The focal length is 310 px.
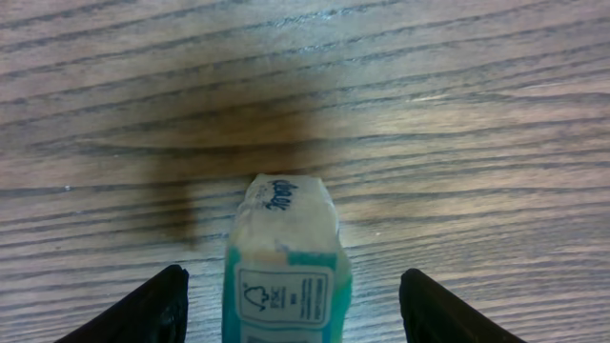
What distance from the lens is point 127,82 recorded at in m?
0.094

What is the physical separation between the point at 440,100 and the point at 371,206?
0.145 ft

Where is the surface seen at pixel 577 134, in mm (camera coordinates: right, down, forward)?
(104, -13, 116)

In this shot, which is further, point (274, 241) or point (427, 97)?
point (427, 97)

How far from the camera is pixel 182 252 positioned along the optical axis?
10.9 centimetres

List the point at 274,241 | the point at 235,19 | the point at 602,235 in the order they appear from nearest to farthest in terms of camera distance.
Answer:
1. the point at 274,241
2. the point at 235,19
3. the point at 602,235

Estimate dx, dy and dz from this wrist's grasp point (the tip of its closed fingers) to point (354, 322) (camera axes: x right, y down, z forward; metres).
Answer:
(0.021, 0.027, 0.030)

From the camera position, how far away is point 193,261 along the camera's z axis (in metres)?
0.111

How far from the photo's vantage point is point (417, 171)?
0.112 meters

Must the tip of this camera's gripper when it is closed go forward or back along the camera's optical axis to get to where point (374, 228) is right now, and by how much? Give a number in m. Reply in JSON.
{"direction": "forward", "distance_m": 0.021}

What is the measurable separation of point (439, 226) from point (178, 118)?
102mm

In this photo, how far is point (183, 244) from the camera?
10.8 centimetres

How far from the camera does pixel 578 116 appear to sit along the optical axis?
0.114 meters

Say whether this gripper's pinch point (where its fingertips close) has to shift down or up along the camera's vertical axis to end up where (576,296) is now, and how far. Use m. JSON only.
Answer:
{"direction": "down", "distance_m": 0.021}

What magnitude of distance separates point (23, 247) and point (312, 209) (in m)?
0.100

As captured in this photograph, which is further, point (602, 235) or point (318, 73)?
point (602, 235)

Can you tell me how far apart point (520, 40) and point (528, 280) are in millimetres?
97

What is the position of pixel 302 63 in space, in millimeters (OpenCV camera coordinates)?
(0, -34, 98)

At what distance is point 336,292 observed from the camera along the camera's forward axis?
6.4 cm

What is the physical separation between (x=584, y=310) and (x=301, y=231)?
153 mm

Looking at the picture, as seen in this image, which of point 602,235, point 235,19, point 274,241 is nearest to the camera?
point 274,241

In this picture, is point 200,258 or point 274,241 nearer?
point 274,241

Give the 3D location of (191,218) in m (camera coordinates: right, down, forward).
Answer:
(-0.038, 0.017, 0.107)

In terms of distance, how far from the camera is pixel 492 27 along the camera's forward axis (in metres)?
0.102

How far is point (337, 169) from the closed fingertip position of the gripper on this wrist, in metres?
0.040

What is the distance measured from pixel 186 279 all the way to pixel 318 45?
0.274 feet

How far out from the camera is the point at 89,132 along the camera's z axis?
96 millimetres
